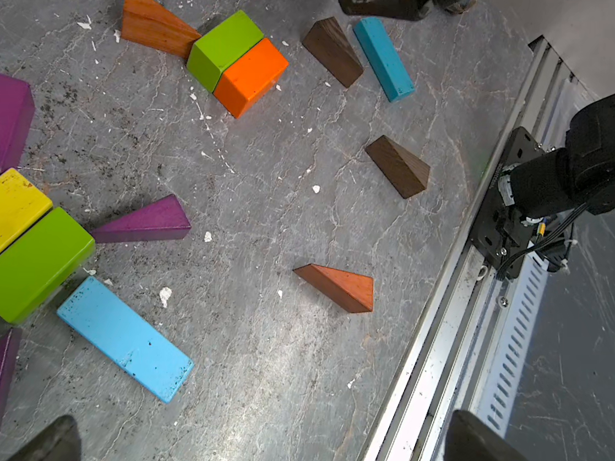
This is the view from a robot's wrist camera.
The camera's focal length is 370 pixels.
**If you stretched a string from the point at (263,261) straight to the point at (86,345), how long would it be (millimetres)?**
around 136mm

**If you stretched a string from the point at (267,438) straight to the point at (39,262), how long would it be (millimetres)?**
around 186mm

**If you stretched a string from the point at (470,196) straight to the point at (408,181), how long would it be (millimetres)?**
around 114mm

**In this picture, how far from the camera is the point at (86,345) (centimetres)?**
around 21.6cm

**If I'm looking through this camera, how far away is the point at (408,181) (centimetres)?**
around 37.1cm

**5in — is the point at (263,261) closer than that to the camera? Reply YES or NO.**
NO

